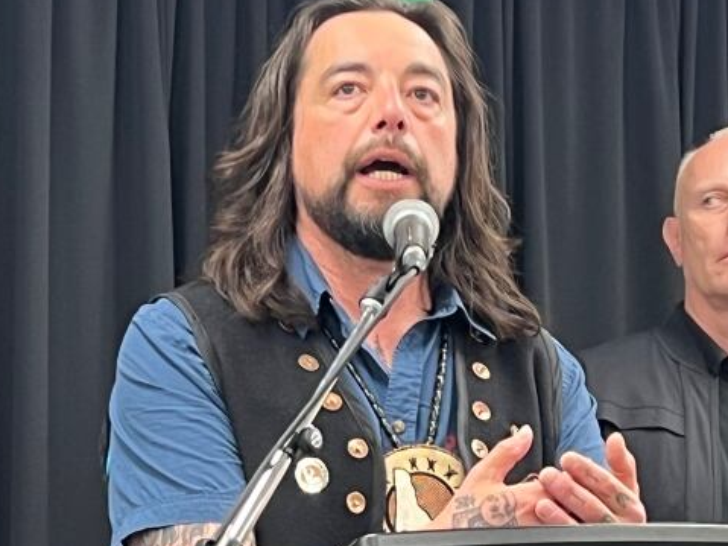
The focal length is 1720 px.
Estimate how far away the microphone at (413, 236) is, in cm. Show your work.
Opposite edges: (408, 199), (408, 272)
Actual span across the view ≈ 7.0 cm
Span in pixels = 272 - 199 = 73 px
Distance from the camera = focal length * actual span / span in pixels = 1720 * 7.0 / 73 = 164.9 cm
